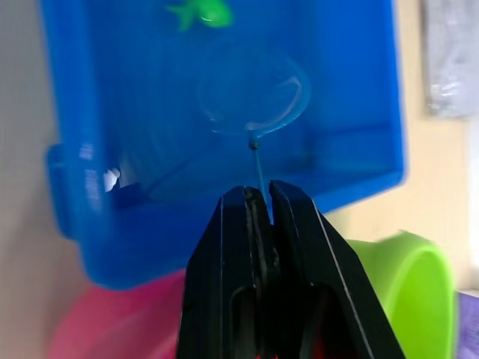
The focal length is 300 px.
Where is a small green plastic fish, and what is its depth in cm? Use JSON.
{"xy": [200, 13], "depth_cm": 15.8}
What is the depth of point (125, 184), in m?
0.141
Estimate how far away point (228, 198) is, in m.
0.079
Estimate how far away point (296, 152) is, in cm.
20.5
